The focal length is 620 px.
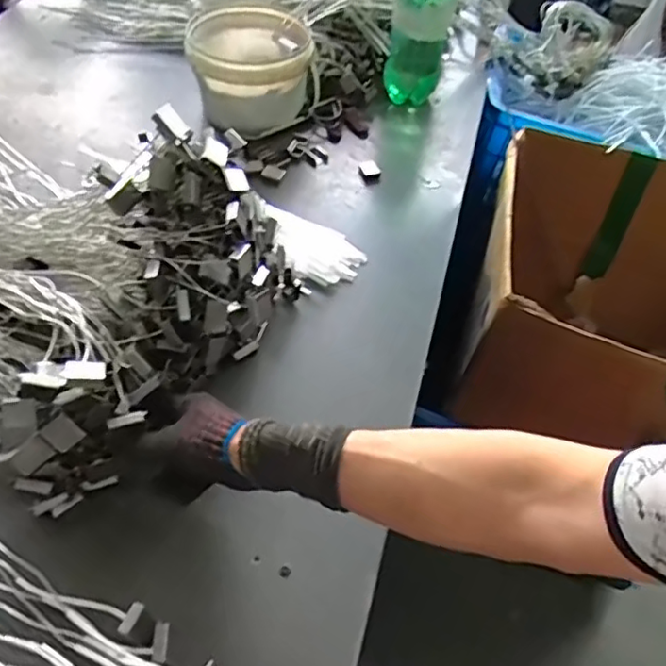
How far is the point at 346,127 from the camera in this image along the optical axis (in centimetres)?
115.2

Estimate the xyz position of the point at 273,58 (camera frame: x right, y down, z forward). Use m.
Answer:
(-0.118, -0.543, 1.208)

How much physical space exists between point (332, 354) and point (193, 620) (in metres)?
0.355

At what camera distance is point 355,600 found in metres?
0.605

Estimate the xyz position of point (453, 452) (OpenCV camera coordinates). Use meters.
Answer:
(0.087, 0.086, 0.449)

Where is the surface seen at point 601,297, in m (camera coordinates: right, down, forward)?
(0.579, -0.076, 1.313)

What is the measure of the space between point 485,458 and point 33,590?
1.411ft

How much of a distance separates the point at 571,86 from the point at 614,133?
17.3 cm

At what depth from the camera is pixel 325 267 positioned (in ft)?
2.872

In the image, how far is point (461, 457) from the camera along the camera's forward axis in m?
0.443

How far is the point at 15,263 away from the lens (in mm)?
721

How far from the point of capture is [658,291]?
1.258 meters

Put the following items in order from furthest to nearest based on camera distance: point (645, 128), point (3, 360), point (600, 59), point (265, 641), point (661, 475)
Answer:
point (600, 59), point (645, 128), point (3, 360), point (265, 641), point (661, 475)

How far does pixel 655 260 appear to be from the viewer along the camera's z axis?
1.205 m

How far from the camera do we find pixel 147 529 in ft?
2.011

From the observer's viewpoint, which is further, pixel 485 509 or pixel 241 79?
pixel 241 79

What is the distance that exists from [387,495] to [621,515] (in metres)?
0.169

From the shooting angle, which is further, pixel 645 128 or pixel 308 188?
pixel 645 128

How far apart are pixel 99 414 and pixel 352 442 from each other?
0.846 ft

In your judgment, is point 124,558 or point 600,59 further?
point 600,59

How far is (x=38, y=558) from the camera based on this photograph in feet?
1.952

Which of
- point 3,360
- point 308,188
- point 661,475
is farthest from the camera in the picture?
point 308,188

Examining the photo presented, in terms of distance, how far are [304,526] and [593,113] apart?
114.3 cm
